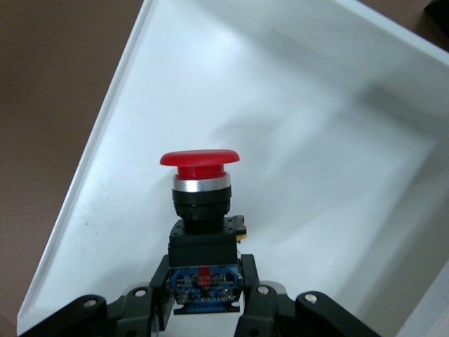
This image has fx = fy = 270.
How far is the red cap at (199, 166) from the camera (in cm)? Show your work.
Real size: about 1.3 cm
Endpoints: (199, 150), (200, 179)
Size in pixels = sqrt((200 - 199)^2 + (179 - 150)^2) = 29 px
Distance from the camera = focal length * real size / size in pixels = 270 * 1.3 / 29 = 12.1 cm
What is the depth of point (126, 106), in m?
0.178
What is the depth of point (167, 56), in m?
0.172
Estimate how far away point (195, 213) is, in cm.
12.8
